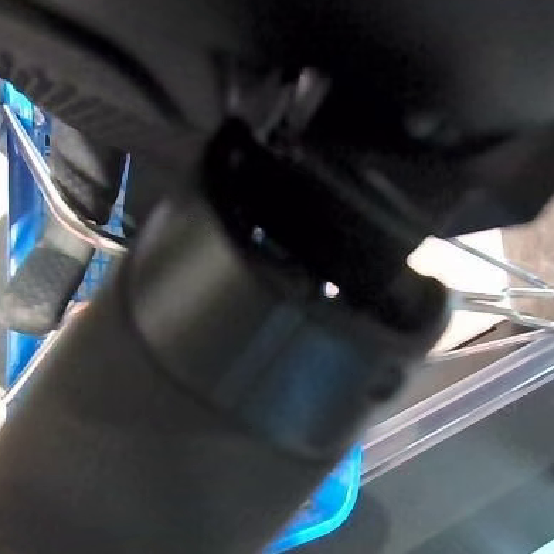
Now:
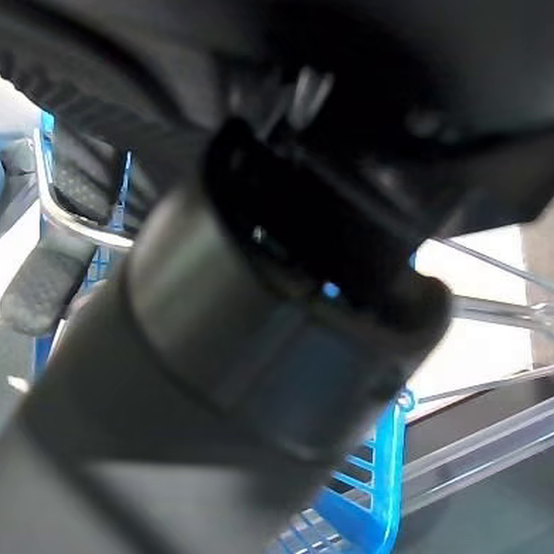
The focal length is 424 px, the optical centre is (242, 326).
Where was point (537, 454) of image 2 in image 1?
[520, 399]
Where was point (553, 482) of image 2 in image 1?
[537, 427]
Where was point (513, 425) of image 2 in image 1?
[494, 373]
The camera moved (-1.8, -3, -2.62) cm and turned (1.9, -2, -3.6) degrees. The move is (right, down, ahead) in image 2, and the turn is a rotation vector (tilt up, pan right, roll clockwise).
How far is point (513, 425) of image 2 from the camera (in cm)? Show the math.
Same point in image 1: (494, 373)
Lens distortion: small
Without the rotation = (494, 373) rotated by (-1.9, 2, 3.6) degrees = (512, 405)
Parallax in y = 405 − 425 = -20 px
Pixels from centre = 405 − 326 = 79 px
Depth = (focal length × move down − pixels from centre × move ahead) / parallax = (424 × (-3) − 79 × (-2.62)) / (-20) = (-1272 − (-206.98)) / (-20) = -1065.02 / (-20) = 53.3 cm
